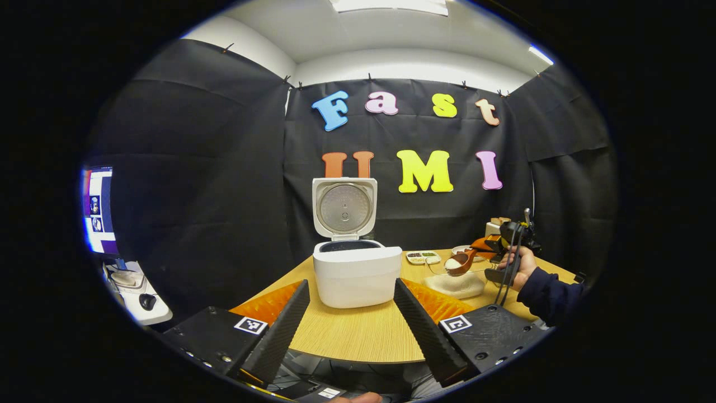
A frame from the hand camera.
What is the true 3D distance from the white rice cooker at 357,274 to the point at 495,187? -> Estimated: 112 cm.
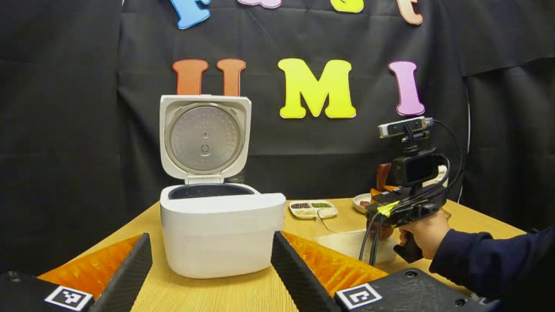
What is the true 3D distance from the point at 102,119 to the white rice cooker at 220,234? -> Estimated: 90 cm.
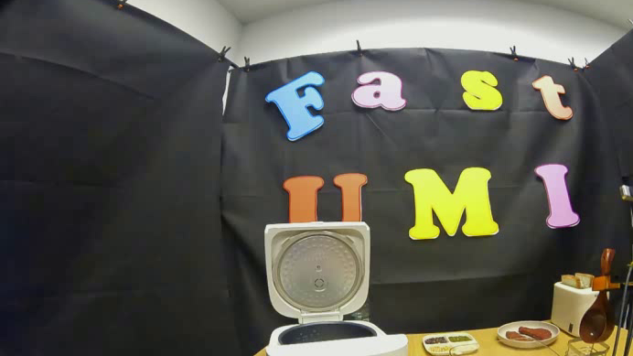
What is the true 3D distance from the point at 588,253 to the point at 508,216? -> Estimated: 42 cm.
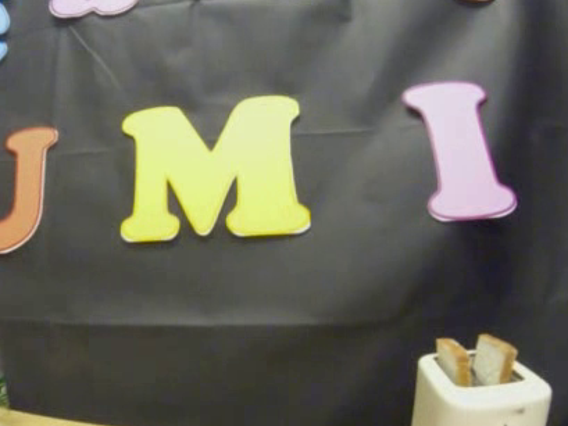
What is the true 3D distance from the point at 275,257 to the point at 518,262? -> Estimated: 48 cm.
